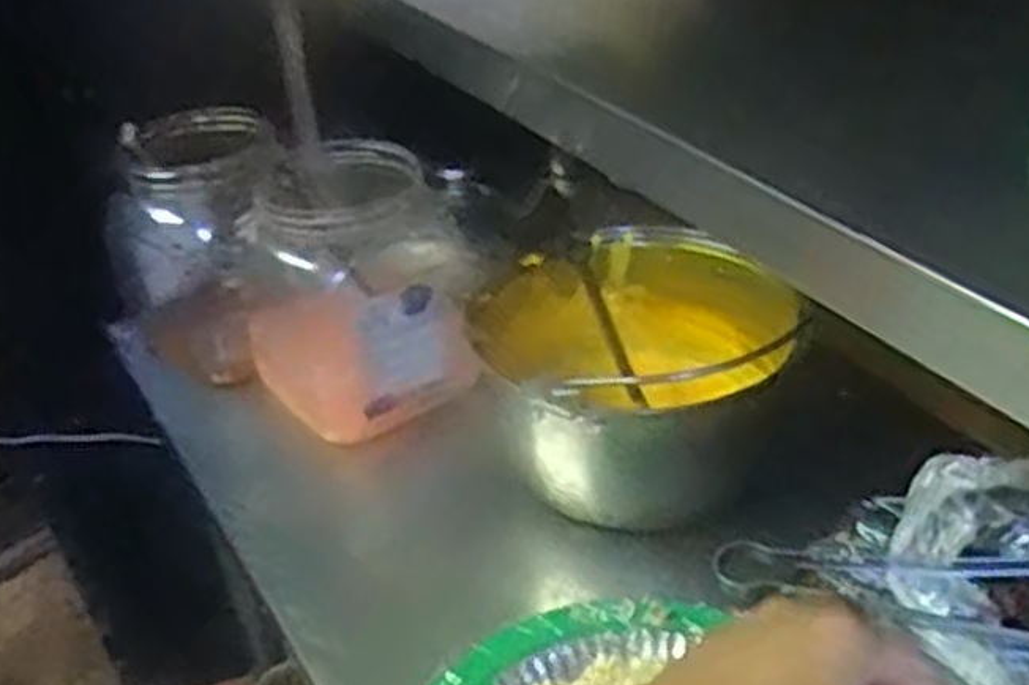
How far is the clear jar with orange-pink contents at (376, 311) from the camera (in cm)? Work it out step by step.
Edges: (358, 139), (358, 444)
Physical size ≈ 22.5 cm
Size in pixels = 444 - 139 = 305 px
Focal length ≈ 1130 px
Distance from the camera = focal length × physical size / size in pixels = 1130 × 22.5 / 305 = 83.4 cm
